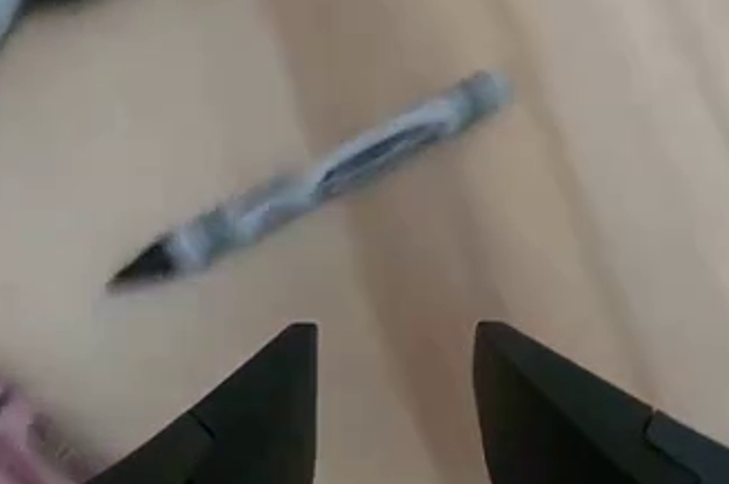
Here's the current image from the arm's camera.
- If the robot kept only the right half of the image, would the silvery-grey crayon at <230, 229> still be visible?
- no
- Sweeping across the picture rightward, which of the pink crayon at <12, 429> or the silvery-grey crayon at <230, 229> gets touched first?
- the pink crayon
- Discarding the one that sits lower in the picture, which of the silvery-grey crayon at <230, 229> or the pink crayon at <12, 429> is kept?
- the silvery-grey crayon
